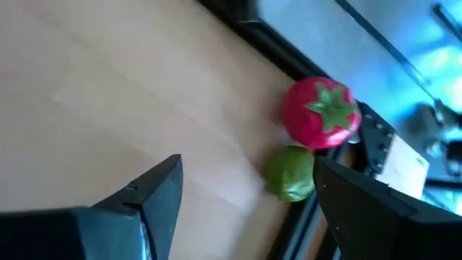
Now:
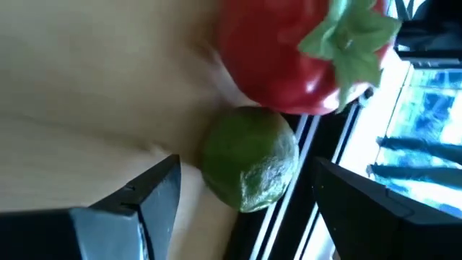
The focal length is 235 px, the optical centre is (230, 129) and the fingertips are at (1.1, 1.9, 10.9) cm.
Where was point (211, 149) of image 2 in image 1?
[271, 165]
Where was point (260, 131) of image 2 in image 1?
[295, 153]
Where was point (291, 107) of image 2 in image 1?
[312, 143]
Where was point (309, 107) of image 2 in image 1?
[321, 143]
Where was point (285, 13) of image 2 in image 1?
[303, 99]
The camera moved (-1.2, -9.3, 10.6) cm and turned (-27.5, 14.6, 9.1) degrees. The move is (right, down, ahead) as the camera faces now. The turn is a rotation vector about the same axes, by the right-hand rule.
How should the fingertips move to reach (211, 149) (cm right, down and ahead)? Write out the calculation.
Same point in image 1: (271, 165)
Lens distortion: small
Without the rotation = (271, 165) rotated by (27.5, -14.6, -9.1) degrees = (206, 47)
Disparity in y = 47 − 149 = -102 px
Pixels from centre = 47 − 129 = -82 px
Depth = (focal length × move down − pixels from centre × move ahead) ÷ disparity = (235 × (-9.3) − (-82) × 10.6) ÷ (-102) = (-2185.5 − (-869.2)) ÷ (-102) = -1316.3 ÷ (-102) = 12.9 cm
Right of the camera = (x − centre x) × depth ÷ focal length = (211 − 230) × 12.9 ÷ 235 = -1.0 cm
Down from the camera = (y − centre y) × depth ÷ focal length = (149 − 129) × 12.9 ÷ 235 = 1.1 cm
Offset = (right, down, depth) − fingertips = (-1.0, 1.1, 12.9) − (1.1, 1.9, 10.9) = (-2.1, -0.8, 2.0) cm
Between the fingers? no
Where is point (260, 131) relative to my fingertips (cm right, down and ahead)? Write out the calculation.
Same point in image 1: (295, 153)
Lens distortion: small
Without the rotation = (295, 153) rotated by (27.5, -14.6, -9.1) degrees = (229, 30)
Disparity in y = 30 − 131 = -101 px
Pixels from centre = 30 − 129 = -99 px
Depth = (focal length × move down − pixels from centre × move ahead) ÷ disparity = (235 × (-9.3) − (-99) × 10.6) ÷ (-101) = (-2185.5 − (-1049.4)) ÷ (-101) = -1136.1 ÷ (-101) = 11.2 cm
Right of the camera = (x − centre x) × depth ÷ focal length = (260 − 230) × 11.2 ÷ 235 = 1.4 cm
Down from the camera = (y − centre y) × depth ÷ focal length = (131 − 129) × 11.2 ÷ 235 = 0.1 cm
Offset = (right, down, depth) − fingertips = (1.4, 0.1, 11.2) − (1.1, 1.9, 10.9) = (0.3, -1.8, 0.3) cm
Between the fingers? maybe
